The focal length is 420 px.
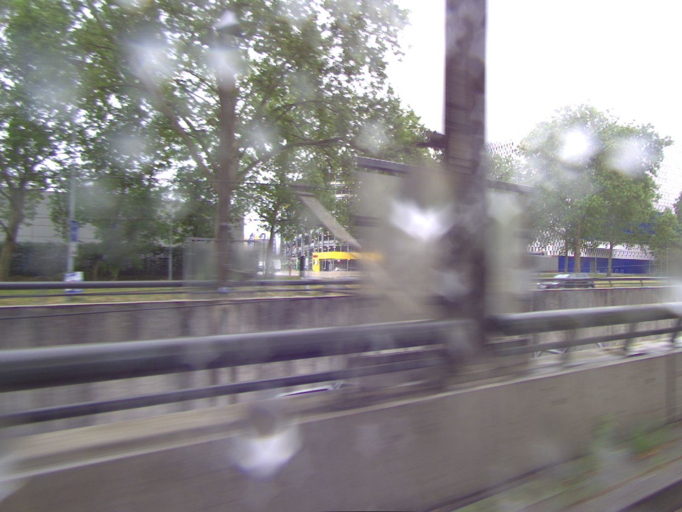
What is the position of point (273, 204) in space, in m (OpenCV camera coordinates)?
(-6.31, -4.67, 40.15)

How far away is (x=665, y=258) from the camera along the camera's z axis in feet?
226

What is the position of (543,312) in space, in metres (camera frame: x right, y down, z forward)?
(7.14, 1.91, 14.33)

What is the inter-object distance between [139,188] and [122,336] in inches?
965

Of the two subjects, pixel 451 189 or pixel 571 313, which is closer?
pixel 571 313

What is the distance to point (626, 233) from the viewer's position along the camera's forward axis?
60.8 m

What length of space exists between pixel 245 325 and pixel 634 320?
1632 centimetres

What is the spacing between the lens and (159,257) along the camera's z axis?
125ft

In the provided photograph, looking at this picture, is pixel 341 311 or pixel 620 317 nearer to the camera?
pixel 341 311

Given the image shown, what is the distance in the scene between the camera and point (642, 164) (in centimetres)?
4294

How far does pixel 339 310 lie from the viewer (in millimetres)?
10703

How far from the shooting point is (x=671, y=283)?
60.7 feet

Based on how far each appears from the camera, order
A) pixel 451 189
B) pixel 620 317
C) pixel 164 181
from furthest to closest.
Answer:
pixel 451 189 > pixel 164 181 > pixel 620 317

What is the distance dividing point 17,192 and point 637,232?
76789 mm

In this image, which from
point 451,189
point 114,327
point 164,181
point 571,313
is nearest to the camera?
point 114,327

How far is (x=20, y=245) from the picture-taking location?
33697mm

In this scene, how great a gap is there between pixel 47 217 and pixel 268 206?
20695mm

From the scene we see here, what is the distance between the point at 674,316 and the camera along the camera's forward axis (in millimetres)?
18652

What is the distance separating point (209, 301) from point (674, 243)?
89588 mm

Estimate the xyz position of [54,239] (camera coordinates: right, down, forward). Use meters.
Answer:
(-23.17, -1.28, 35.88)

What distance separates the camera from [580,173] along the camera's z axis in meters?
46.2

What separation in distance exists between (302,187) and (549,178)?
1490 inches

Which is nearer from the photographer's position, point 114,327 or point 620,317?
point 114,327
